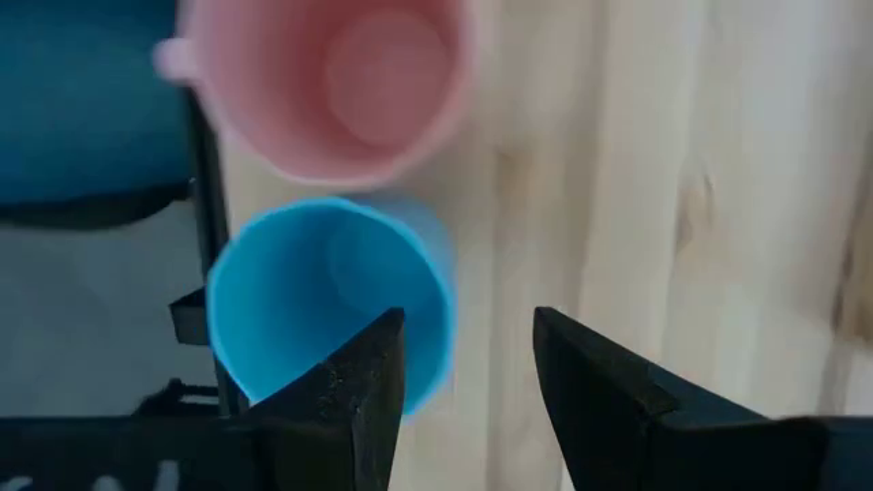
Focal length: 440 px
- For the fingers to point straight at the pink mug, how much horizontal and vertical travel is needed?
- left by 62 millimetres, then up by 59 millimetres
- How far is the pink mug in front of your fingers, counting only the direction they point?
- about 138 millimetres
